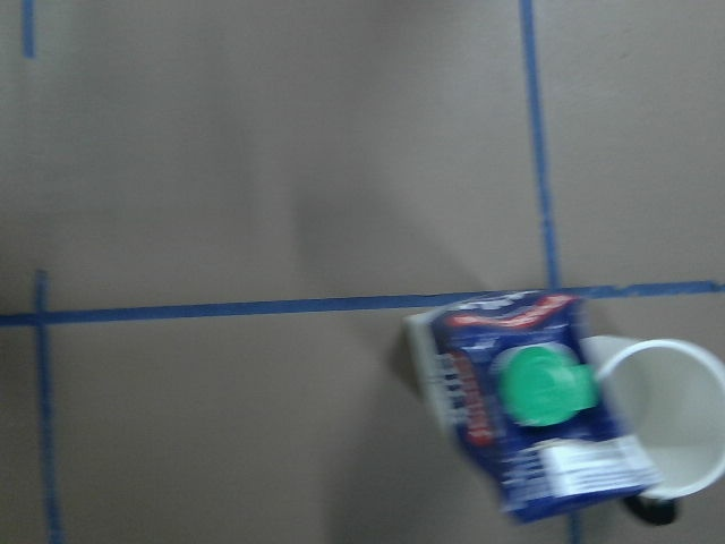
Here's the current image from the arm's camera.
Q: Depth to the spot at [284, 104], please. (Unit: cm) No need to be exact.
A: The depth is 42 cm.
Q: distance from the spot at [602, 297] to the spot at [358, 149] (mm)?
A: About 226 mm, straight-line.
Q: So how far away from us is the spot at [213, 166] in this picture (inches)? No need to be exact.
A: Maybe 17 in.
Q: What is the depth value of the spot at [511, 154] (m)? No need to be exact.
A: Its depth is about 0.42 m.
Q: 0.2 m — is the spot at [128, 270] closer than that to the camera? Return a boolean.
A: False
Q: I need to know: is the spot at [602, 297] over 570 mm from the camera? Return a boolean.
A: False
